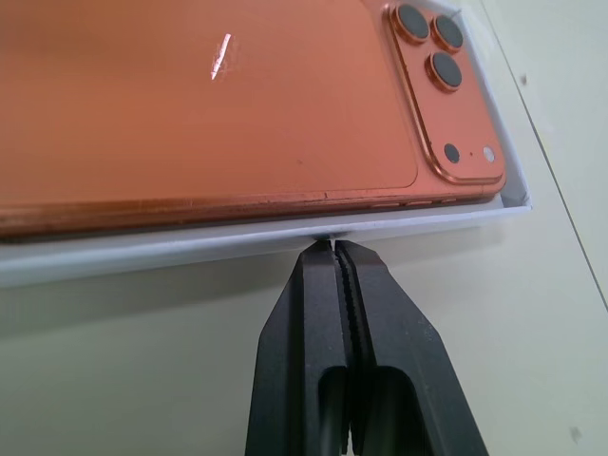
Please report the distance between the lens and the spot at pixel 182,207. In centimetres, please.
7.6 cm

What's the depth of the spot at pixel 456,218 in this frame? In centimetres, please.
12.8 cm

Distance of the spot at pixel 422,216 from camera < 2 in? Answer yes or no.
no

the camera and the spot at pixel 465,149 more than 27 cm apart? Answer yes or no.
no

